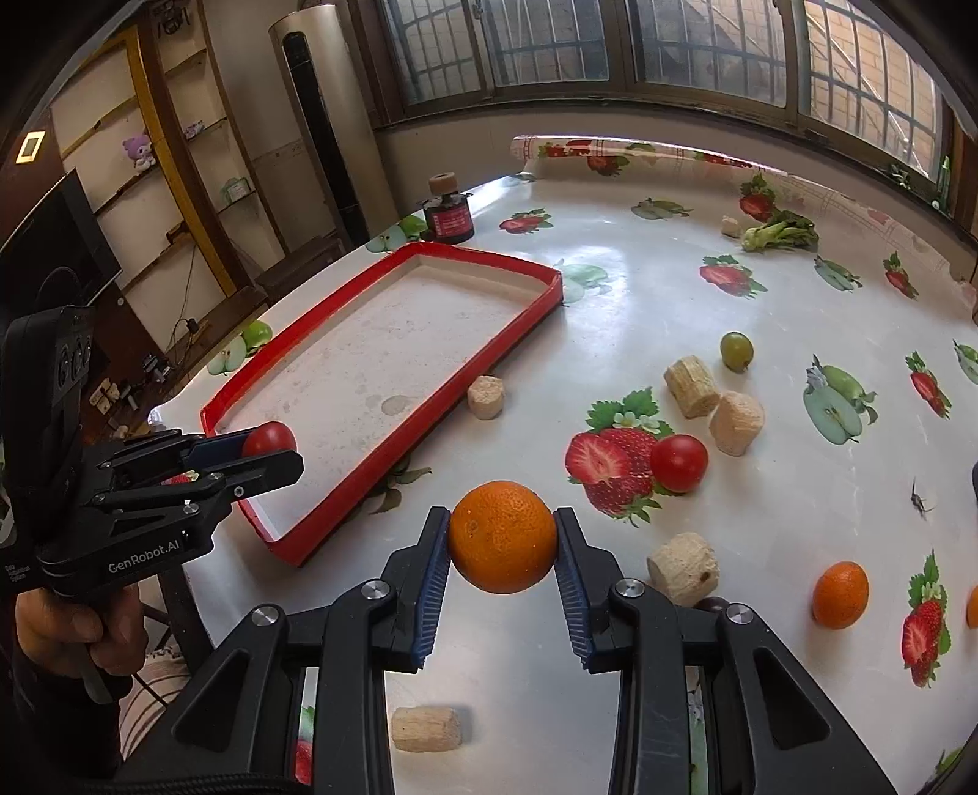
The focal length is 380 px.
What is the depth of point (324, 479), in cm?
23.6
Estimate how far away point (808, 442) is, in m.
0.191
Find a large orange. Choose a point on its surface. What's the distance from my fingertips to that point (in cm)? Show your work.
Where the fingertips would meet: pixel (502, 524), depth ≈ 12.9 cm
Large orange: pixel (500, 528), depth ≈ 10.2 cm
Forward = object depth - fingertip depth = 10.2 - 12.9 = -2.7 cm
Right of the fingertips ≈ -0.1 cm
Down from the fingertips ≈ -0.7 cm
Total distance = sqrt(forward^2 + right^2 + down^2) = sqrt((-2.7)^2 + (-0.1)^2 + (-0.7)^2) = 2.8 cm
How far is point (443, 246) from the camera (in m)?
0.366
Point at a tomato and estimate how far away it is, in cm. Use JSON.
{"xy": [680, 459], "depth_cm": 18.1}
